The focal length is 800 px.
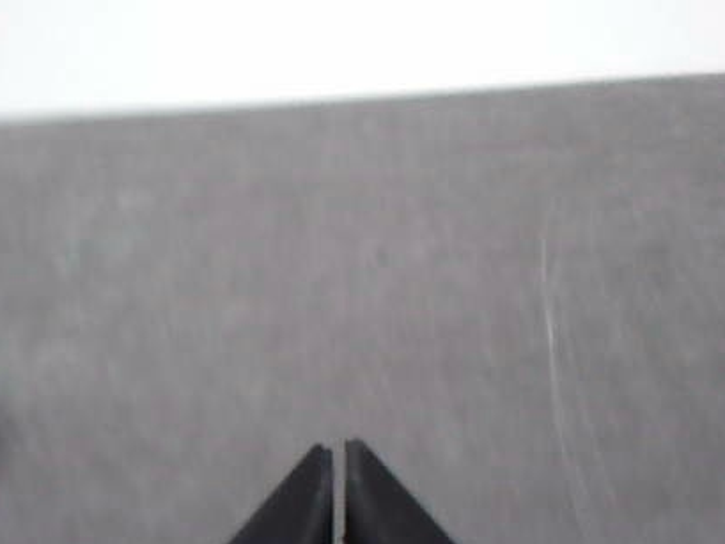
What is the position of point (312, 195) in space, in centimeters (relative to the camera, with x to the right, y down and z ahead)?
(-3.4, -5.2, 54.7)

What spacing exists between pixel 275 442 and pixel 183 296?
0.13 meters

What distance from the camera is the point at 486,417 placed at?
13.48 inches

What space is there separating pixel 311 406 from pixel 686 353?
0.573ft

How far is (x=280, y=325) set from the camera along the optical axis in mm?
410

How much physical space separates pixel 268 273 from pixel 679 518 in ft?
0.82

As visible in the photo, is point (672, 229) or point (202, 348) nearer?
point (202, 348)

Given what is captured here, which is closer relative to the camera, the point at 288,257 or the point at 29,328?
the point at 29,328

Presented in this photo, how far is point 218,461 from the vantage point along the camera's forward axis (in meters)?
0.33

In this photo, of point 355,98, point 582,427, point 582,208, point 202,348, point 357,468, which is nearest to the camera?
point 357,468

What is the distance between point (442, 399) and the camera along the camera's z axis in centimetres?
35.3

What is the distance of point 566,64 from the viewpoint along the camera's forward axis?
71.9 centimetres

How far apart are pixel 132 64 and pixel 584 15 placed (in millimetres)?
394

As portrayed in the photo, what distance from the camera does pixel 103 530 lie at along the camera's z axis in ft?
0.97

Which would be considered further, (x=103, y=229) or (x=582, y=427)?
(x=103, y=229)

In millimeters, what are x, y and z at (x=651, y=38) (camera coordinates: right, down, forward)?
(251, -203, 711)

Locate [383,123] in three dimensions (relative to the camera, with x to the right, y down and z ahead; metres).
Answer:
(0.017, -0.123, 0.664)

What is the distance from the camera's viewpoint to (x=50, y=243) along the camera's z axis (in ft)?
1.65

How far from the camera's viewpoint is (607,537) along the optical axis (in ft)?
0.93

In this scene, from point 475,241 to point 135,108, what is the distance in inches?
15.22

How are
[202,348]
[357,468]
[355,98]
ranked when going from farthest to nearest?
[355,98] → [202,348] → [357,468]

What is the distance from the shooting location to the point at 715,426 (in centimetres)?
33.2

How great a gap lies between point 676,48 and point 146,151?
464 mm
